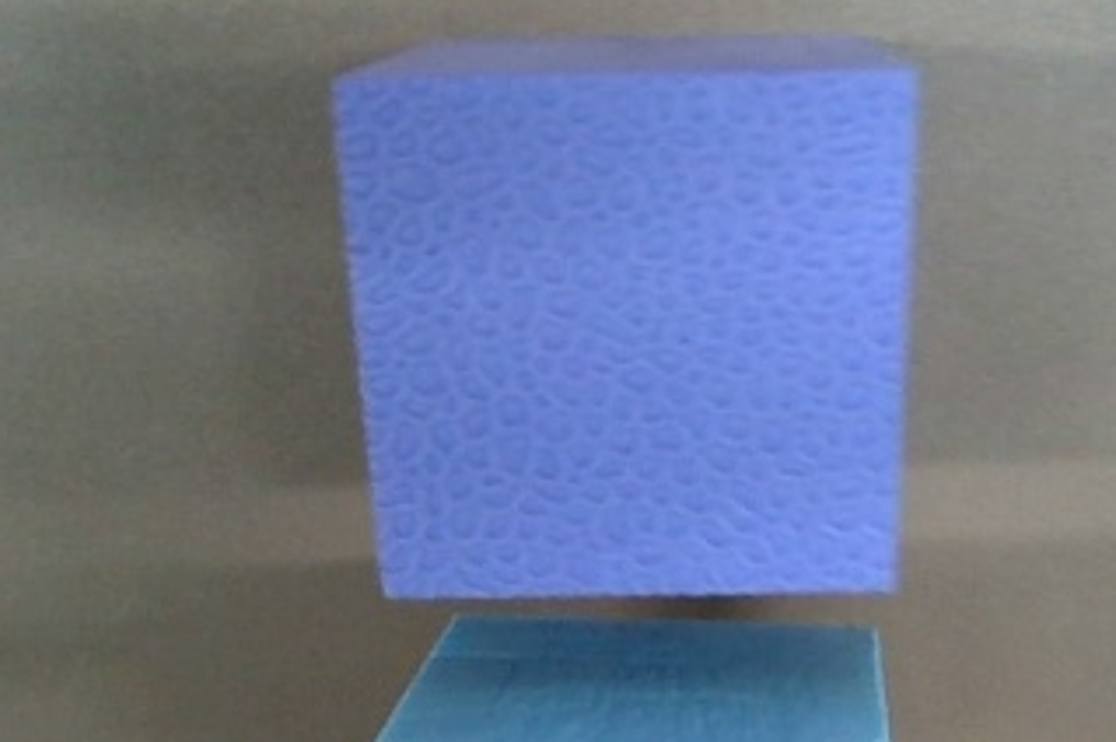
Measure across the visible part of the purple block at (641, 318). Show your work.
Actual size ≈ 5.7 cm
Opposite edges: (355, 318), (904, 318)
Size in pixels = 904 − 355 = 549 px
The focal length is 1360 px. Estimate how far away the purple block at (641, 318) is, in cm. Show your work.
Distance = focal length × actual size / size in pixels = 1360 × 5.7 / 549 = 14.1 cm
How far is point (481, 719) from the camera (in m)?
0.16
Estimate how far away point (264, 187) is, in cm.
19.7
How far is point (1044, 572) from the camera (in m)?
0.22
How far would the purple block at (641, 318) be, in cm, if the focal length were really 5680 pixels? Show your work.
Distance = focal length × actual size / size in pixels = 5680 × 5.7 / 549 = 59.0 cm
